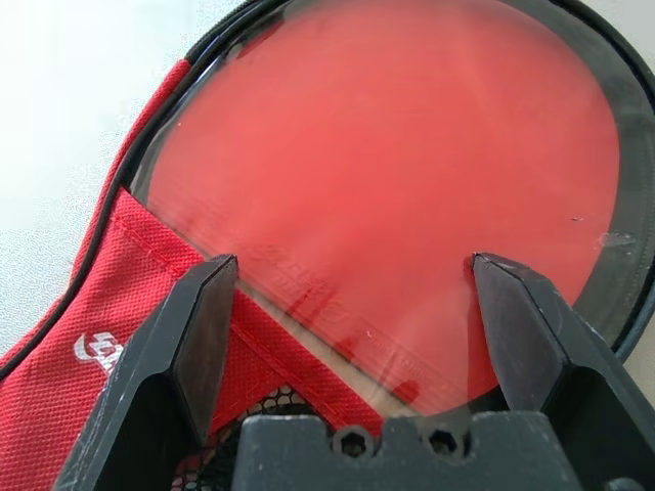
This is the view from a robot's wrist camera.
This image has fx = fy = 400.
**I want to know how far the ping-pong paddle at pixel (409, 195) is from the camera.**
13.2cm

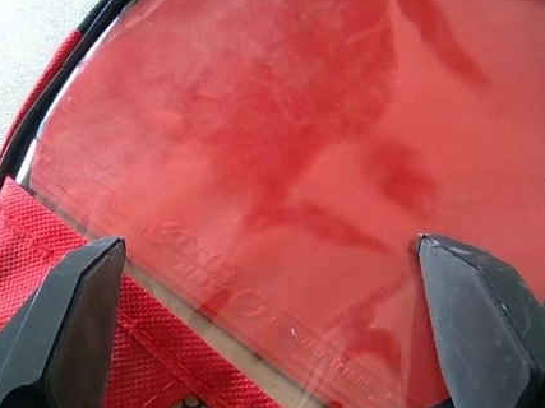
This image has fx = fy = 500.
**I want to know how far the spot at (321, 158) is from the camera.**
13.7cm

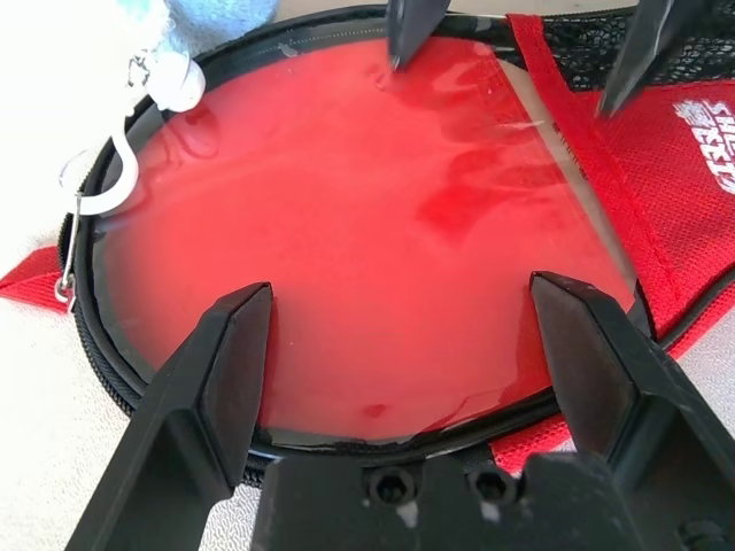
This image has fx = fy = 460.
**I want to know how far the ping-pong paddle at pixel (356, 219) is from the camera.**
14.6cm

